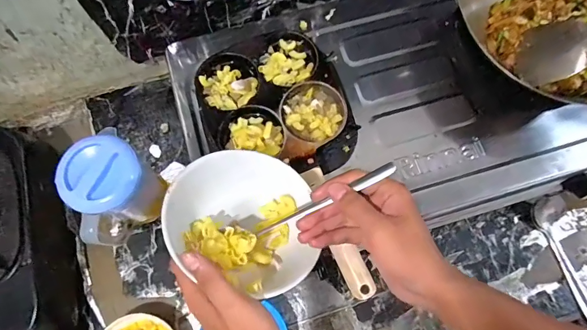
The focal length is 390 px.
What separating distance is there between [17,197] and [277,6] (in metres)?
0.497

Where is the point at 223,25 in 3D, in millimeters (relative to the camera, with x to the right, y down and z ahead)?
(-116, -231, 645)

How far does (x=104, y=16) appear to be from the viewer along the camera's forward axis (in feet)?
1.826

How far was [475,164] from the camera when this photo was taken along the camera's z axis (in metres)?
0.565

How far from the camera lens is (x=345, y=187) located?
35.7cm

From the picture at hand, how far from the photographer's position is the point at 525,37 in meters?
0.567

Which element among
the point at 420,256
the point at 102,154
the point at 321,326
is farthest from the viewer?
the point at 321,326

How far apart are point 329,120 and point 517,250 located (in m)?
0.399

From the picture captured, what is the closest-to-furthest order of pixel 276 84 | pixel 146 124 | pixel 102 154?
1. pixel 102 154
2. pixel 276 84
3. pixel 146 124

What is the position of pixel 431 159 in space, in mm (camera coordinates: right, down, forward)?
(201, -7, 567)

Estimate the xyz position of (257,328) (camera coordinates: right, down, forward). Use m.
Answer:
(-0.029, 0.132, 0.317)

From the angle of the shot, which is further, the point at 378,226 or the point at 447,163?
the point at 447,163

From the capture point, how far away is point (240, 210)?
0.431 meters

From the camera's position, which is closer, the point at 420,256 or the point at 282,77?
the point at 420,256

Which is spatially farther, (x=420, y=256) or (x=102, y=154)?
(x=102, y=154)

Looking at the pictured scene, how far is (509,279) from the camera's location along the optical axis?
638 mm

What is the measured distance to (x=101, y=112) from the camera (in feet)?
2.367

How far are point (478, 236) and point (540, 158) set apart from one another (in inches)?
6.31

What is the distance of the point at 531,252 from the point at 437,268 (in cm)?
43.8

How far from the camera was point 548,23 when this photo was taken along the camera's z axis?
0.559m

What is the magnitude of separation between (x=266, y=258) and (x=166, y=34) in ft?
1.359

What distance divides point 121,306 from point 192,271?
15.38 inches

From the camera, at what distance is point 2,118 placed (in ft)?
2.302
